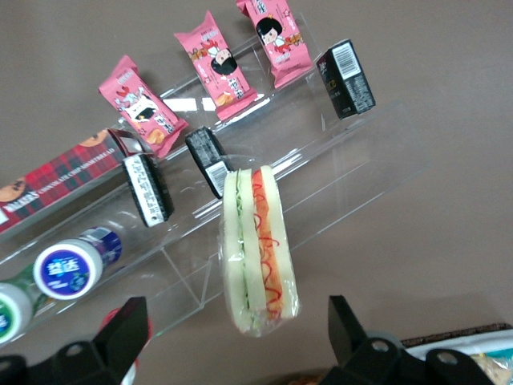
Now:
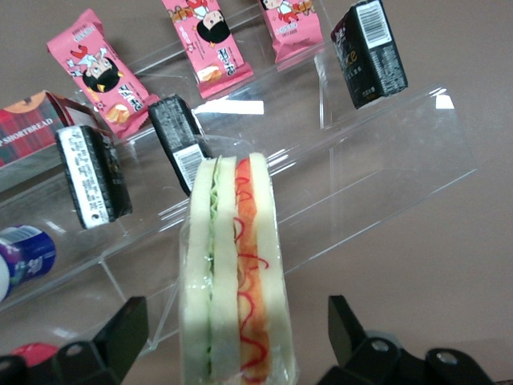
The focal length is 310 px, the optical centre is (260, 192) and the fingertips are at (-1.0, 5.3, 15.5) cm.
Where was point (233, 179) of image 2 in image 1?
[250, 186]
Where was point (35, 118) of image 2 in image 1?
[102, 149]
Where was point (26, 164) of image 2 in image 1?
[96, 182]
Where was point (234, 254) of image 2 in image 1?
[256, 238]
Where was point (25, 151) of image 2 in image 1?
[96, 173]
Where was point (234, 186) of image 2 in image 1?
[252, 191]
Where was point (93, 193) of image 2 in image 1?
[151, 202]
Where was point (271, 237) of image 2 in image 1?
[279, 225]
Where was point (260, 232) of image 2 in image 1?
[272, 222]
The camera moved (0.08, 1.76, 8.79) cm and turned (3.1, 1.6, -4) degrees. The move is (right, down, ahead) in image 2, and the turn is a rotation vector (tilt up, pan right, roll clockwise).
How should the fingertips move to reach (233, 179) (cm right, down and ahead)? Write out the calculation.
Same point in image 1: (250, 186)
Lens distortion: small
Without the rotation = (250, 186) rotated by (-3.1, -1.6, 4) degrees = (241, 202)
Parallax in y = 202 - 179 = 23 px
Pixels from centre = 202 - 192 = 10 px
Depth = (focal length · move down - pixels from centre · move ahead) / parallax = (310 · 1.76 - 10 · 8.79) / 23 = (545.6 - 87.9) / 23 = 457.7 / 23 = 19.9 cm
Right of the camera = (x - centre x) · depth / focal length = (233 - 260) · 19.9 / 310 = -1.7 cm
Down from the camera = (y - centre y) · depth / focal length = (179 - 192) · 19.9 / 310 = -0.8 cm
Offset = (right, down, depth) - fingertips = (-1.7, -0.8, 19.9) - (-1.0, 5.3, 15.5) = (-0.7, -6.1, 4.4) cm
If I closed now, would that point be between the fingertips? no
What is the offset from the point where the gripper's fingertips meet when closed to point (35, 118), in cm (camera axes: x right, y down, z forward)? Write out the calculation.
Same point in image 1: (102, 149)
Lens distortion: small
Without the rotation = (102, 149) rotated by (-3.1, -1.6, 4) degrees = (95, 154)
Parallax in x = 95 - 35 = 60 px
Pixels from centre = 95 - 260 = -165 px
Depth = (focal length · move right - pixels from centre · move ahead) / parallax = (310 · 0.08 - (-165) · 8.79) / 60 = (24.8 - (-1450.35)) / 60 = 1475.15 / 60 = 24.6 cm
Right of the camera ≈ -18.1 cm
Down from the camera ≈ -6.0 cm
Offset = (right, down, depth) - fingertips = (-18.1, -6.0, 24.6) - (-1.0, 5.3, 15.5) = (-17.1, -11.3, 9.1) cm
If I closed now, would that point be between the fingertips? no
